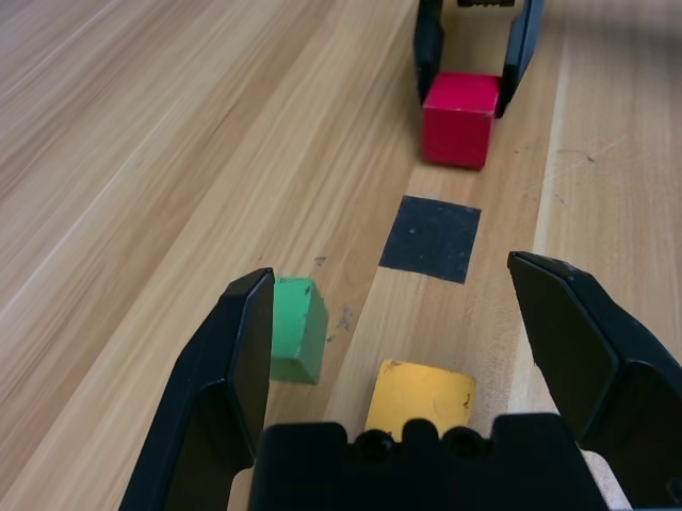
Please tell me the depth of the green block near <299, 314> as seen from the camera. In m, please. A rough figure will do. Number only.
0.19
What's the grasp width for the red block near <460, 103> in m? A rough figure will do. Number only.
0.04
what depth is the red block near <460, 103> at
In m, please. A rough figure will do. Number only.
0.24
